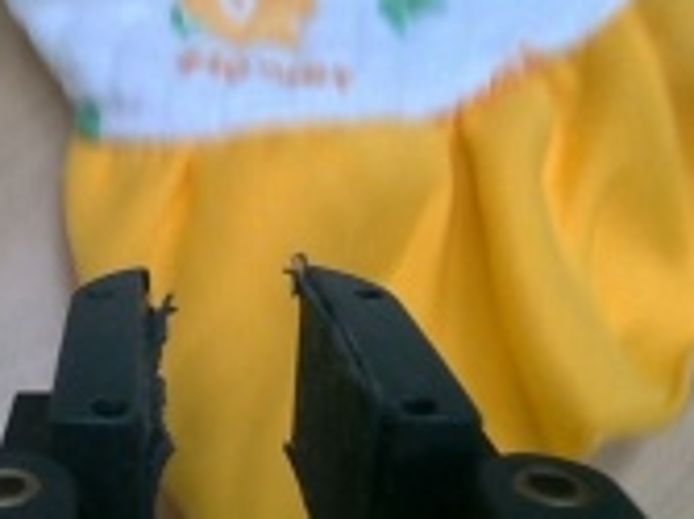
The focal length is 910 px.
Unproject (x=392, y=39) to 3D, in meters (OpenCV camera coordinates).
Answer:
(0.008, -0.043, 0.184)

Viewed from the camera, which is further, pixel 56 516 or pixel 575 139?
pixel 575 139

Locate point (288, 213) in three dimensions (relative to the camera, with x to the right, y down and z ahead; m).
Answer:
(-0.010, -0.008, 0.158)

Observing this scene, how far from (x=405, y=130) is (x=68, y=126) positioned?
6.2 centimetres

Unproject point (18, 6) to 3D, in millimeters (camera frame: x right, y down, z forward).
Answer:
(-61, -48, 163)

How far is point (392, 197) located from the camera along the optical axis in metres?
0.165

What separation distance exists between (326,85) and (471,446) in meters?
0.108

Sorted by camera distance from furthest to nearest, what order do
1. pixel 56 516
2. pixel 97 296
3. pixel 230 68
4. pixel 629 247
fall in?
pixel 629 247, pixel 230 68, pixel 97 296, pixel 56 516

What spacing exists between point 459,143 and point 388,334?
94 mm

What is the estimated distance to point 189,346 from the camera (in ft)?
0.458

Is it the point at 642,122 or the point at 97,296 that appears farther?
the point at 642,122

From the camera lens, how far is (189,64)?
167 millimetres

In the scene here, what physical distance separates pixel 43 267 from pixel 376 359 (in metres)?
0.084

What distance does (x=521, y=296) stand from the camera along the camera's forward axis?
0.167 metres

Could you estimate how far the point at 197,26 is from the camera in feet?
0.564

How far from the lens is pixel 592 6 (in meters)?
0.199

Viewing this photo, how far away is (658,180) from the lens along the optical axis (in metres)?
0.192

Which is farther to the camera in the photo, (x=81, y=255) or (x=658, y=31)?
(x=658, y=31)

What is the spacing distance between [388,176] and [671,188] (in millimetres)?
60

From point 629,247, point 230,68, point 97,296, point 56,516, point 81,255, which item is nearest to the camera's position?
point 56,516

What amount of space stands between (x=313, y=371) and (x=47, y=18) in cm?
10.1

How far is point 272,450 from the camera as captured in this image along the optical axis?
135 mm

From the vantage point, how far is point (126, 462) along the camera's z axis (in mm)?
73
